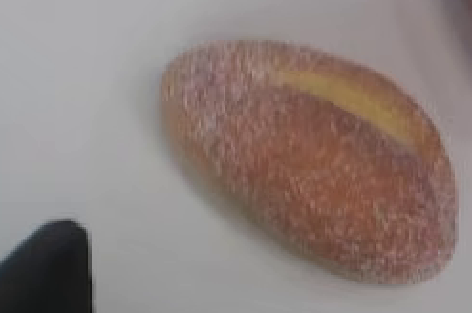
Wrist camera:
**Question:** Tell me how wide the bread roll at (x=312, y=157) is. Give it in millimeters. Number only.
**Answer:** 61

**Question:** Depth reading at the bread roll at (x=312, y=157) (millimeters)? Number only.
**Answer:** 281

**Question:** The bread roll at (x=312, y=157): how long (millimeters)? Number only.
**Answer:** 106

